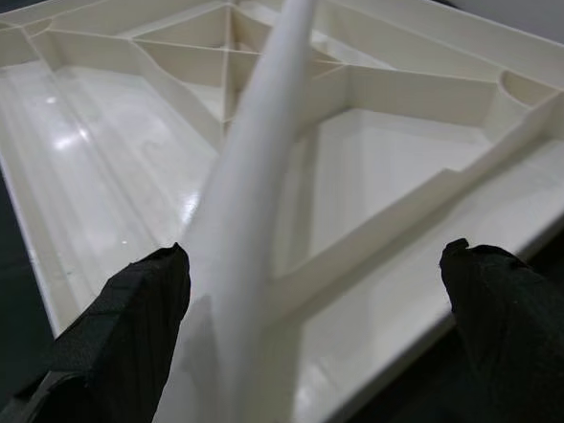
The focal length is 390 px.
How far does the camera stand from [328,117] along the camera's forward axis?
0.26 meters

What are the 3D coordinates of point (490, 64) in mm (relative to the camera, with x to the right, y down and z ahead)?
(139, -98, 258)

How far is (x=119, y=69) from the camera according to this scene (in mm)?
328

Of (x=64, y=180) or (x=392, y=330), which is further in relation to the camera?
(x=64, y=180)

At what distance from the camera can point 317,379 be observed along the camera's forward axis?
14.5cm

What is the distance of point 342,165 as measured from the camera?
0.23 m

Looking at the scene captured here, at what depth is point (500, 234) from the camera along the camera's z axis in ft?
0.59

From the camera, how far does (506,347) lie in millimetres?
73

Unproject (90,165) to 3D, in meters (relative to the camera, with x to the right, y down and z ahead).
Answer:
(-0.125, -0.030, 0.251)

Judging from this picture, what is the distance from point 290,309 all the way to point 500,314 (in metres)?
0.10

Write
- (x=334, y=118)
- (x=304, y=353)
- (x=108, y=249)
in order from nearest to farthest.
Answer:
(x=304, y=353) → (x=108, y=249) → (x=334, y=118)

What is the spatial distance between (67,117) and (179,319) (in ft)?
0.85

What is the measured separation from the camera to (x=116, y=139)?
0.879 ft

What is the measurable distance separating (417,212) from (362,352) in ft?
0.25

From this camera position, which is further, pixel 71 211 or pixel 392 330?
pixel 71 211

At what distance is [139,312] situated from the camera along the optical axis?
7.2 centimetres

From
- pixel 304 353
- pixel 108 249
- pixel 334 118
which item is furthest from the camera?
pixel 334 118

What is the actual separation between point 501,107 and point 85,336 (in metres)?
0.25

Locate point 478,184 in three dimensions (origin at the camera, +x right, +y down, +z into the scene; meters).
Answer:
(0.104, -0.014, 0.205)

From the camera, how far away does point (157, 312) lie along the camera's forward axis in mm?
79

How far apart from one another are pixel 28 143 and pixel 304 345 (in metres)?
0.25

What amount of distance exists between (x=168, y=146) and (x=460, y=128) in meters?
0.19

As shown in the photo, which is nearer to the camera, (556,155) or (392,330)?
(392,330)
